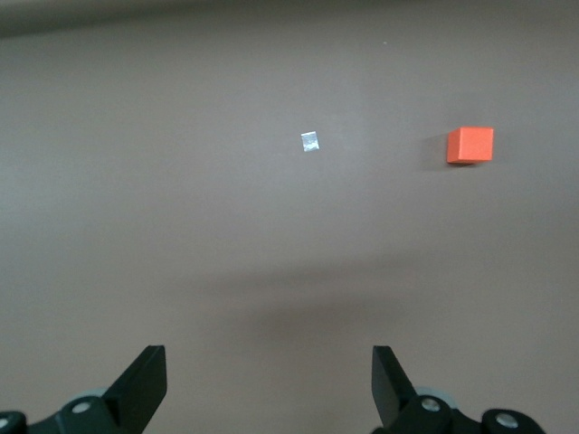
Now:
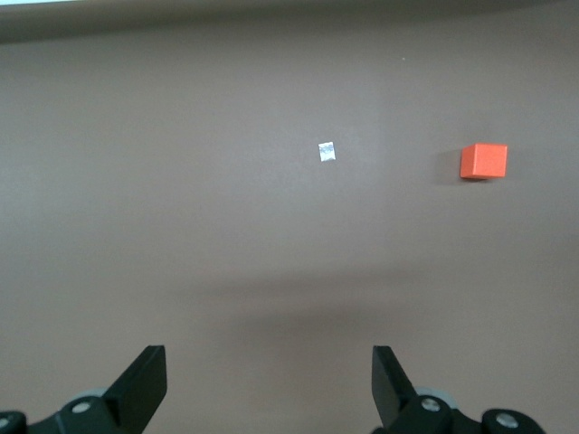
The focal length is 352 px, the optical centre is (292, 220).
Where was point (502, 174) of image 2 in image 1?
[489, 157]
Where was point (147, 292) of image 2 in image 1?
[133, 291]
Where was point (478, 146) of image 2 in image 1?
[463, 129]
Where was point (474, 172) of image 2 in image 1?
[460, 156]
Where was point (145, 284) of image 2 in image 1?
[131, 283]
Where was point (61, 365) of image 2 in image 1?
[50, 368]
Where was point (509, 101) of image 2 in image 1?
[494, 83]
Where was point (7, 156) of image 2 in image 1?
out of view
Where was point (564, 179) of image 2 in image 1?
[553, 160]
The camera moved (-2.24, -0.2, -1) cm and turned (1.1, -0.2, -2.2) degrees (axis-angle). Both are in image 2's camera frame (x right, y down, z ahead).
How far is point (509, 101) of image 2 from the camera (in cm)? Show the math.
Match in image 1: (494, 83)
Lens distortion: small
Corrected for the turn = (494, 83) rotated by (-1.1, 0.2, 2.2) degrees = (499, 98)
Shift in x = 499 - 509 = -10 px
Pixels from centre = 499 - 292 = 207 px
Depth = (focal length * move right - pixels from centre * move ahead) / shift = (352 * (-2.24) - 207 * (-1)) / (-10) = (-788.48 - (-207)) / (-10) = -581.48 / (-10) = 58.1 cm
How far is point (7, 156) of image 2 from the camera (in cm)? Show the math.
Match in image 1: out of view, so can't triangulate
Estimated depth: about 61.1 cm
